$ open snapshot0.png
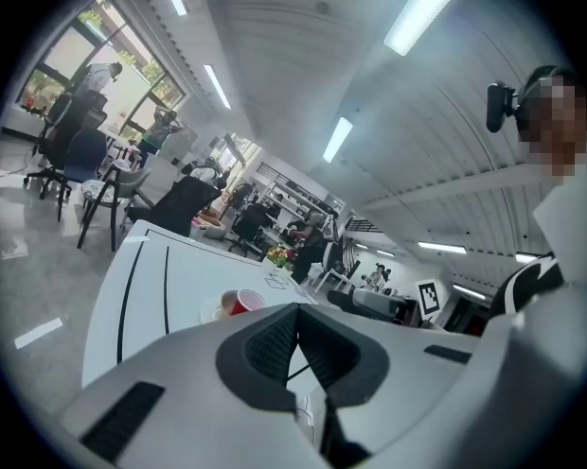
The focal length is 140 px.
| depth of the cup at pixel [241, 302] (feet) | 0.9 |
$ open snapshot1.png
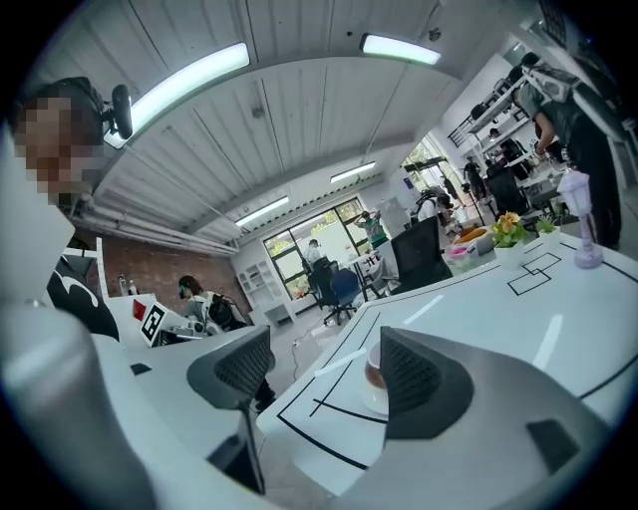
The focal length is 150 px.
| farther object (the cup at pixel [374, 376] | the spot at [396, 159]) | spot at [396, 159] |
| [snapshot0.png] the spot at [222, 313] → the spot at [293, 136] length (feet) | 12.0 |
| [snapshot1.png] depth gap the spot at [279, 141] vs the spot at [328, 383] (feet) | 5.2 |
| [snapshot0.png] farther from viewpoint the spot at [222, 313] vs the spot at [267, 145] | spot at [267, 145] |
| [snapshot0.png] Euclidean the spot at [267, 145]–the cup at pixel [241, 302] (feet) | 15.4 |
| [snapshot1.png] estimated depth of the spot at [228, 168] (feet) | 6.1 |
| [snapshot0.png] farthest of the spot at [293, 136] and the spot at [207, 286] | spot at [293, 136] |
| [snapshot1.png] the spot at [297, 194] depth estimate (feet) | 11.9 |
